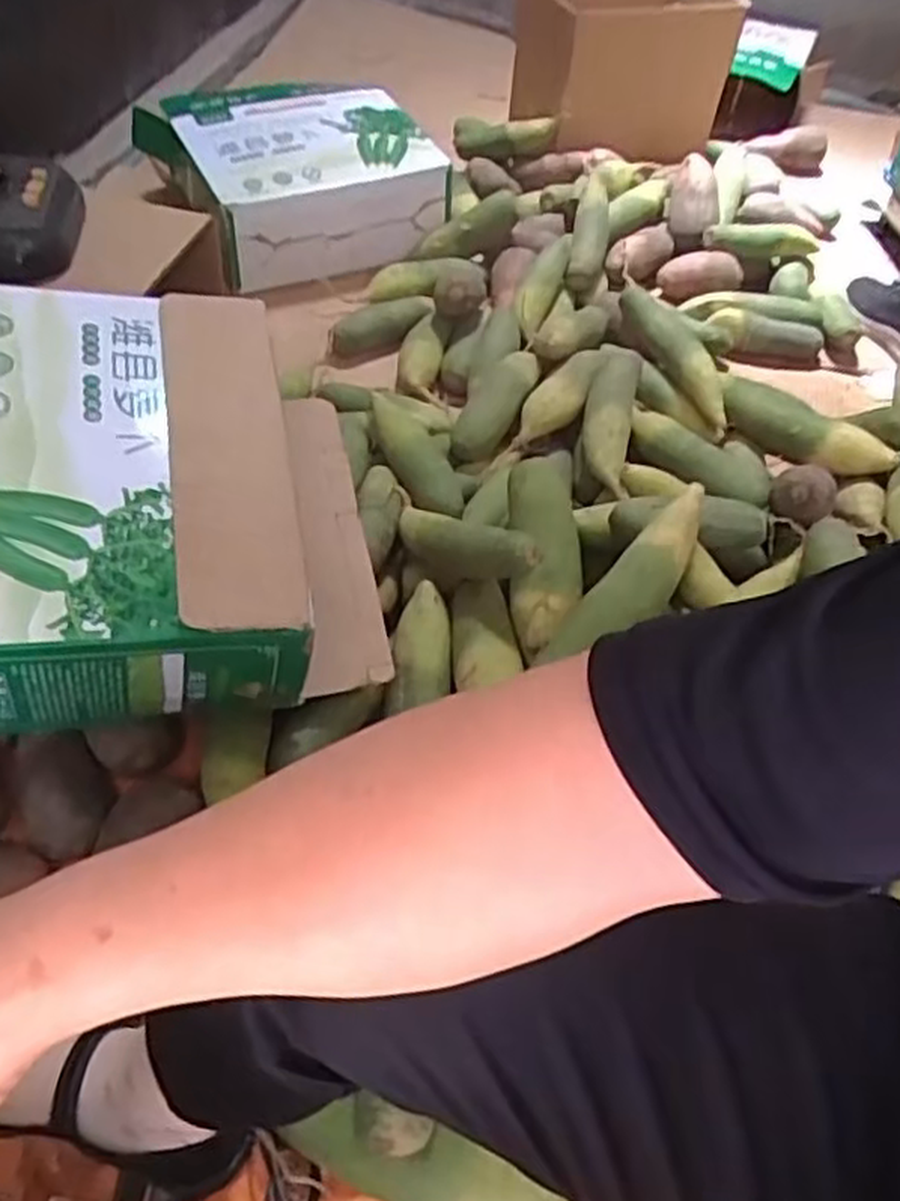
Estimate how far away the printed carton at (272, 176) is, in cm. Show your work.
Edges: (136, 148), (441, 148)
Actual span ≈ 48.6 cm
Span in pixels = 441 − 136 = 305 px
Focal length ≈ 880 px
Distance = focal length × actual span / span in pixels = 880 × 48.6 / 305 = 140.2 cm
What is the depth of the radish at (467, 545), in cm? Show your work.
Edges: (398, 532), (534, 563)
Actual span ≈ 13.6 cm
Span in pixels = √((534 − 398)² + (563 − 532)²) = 139 px
Distance = focal length × actual span / span in pixels = 880 × 13.6 / 139 = 86.1 cm
